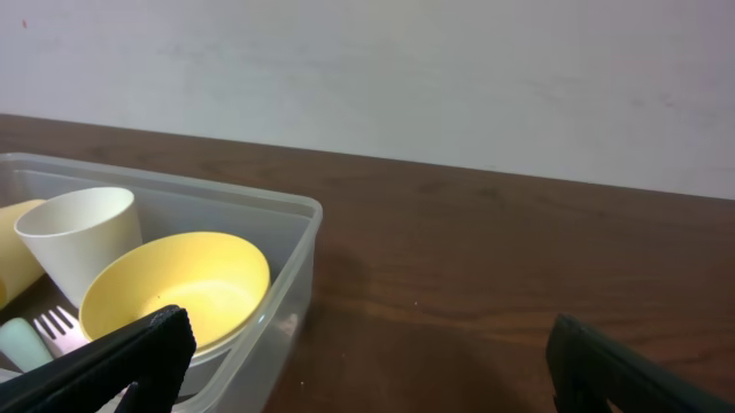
> Along the tool's pointing axis, how far past the tip is the white plastic fork near column 67, row 339? A rough figure will do.
141mm.
> Does the white plastic fork near column 67, row 339 sit on the left-hand side of the gripper in this picture? (Y/N)
Y.
